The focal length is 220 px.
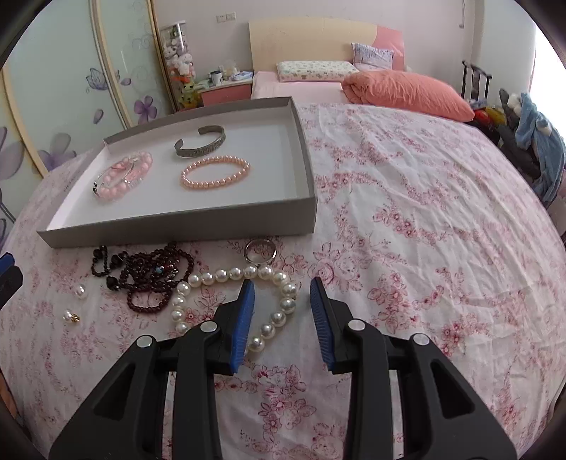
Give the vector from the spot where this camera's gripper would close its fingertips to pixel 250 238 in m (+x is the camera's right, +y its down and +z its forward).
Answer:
(-0.023, -0.030, 0.023)

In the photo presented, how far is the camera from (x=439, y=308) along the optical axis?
109 mm

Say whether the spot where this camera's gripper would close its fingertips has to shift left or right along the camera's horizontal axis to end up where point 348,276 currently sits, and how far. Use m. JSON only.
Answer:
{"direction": "right", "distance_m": 0.040}

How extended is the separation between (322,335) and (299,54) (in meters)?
2.147

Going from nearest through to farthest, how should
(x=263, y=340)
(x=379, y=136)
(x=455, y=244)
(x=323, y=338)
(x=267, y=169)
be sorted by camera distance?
1. (x=323, y=338)
2. (x=263, y=340)
3. (x=455, y=244)
4. (x=267, y=169)
5. (x=379, y=136)

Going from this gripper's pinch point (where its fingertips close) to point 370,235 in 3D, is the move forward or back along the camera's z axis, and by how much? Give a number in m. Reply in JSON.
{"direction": "forward", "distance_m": 0.020}

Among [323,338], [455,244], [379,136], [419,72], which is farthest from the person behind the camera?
[419,72]

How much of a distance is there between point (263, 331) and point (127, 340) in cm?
9.7

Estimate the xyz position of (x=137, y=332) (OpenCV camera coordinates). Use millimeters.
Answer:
(-97, 69, 110)

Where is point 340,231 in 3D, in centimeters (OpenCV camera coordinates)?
(4.2, 0.2, 15.3)

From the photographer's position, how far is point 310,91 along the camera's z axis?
1202 mm

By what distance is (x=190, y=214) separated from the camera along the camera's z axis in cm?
12.7

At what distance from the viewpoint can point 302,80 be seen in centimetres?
134.7

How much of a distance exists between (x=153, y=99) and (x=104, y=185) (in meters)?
1.888

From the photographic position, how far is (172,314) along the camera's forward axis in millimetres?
118

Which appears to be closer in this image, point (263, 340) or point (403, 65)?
point (263, 340)

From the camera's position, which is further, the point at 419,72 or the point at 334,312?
the point at 419,72

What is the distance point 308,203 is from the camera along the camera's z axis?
12.7 centimetres

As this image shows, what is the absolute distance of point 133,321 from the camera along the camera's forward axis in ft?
0.378

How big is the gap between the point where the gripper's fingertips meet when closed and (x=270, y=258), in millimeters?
23

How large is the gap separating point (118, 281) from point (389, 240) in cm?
20.8

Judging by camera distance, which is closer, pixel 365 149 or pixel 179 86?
pixel 365 149

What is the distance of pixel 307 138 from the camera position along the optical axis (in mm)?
240

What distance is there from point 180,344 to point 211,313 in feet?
0.186

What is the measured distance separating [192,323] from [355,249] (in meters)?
0.116

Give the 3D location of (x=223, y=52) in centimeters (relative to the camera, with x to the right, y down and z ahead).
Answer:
(-55.3, -163.8, 147.4)

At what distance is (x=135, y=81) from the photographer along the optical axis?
3.632ft
